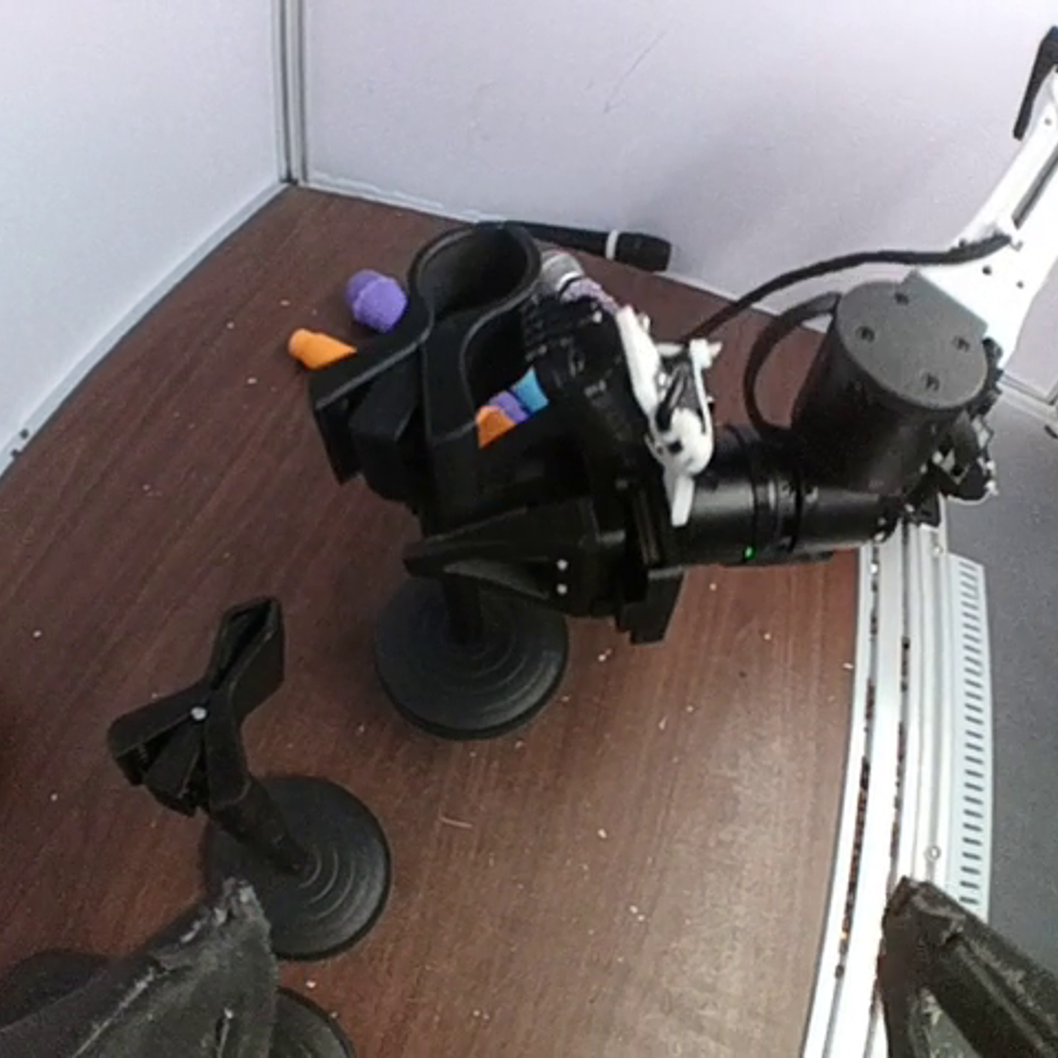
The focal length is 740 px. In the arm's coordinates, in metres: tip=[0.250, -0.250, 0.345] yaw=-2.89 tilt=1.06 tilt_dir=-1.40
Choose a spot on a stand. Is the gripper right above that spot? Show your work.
Stand: pixel (309, 847)
Going straight down, the gripper lands at: (495, 1001)
Offset right in the picture: about -0.109 m
Offset up in the picture: about 0.077 m
Picture right, in the arm's axes = (cos(yaw), sin(yaw)) = (cos(-2.89), sin(-2.89)) = (-0.969, -0.249)
Picture up, in the arm's axes = (-sin(yaw), cos(yaw)) = (0.249, -0.969)
Move = offset right * picture right + offset up * picture up = -0.109 * (-0.969, -0.249) + 0.077 * (0.249, -0.969) = (0.125, -0.047) m
Target = tip + move = (0.250, -0.250) + (0.125, -0.047) = (0.375, -0.297) m
Length of the move = sqrt(0.125^2 + (-0.047)^2) = 0.134 m
Lined up (within 0.02 m)? 0.134 >= 0.02, so no
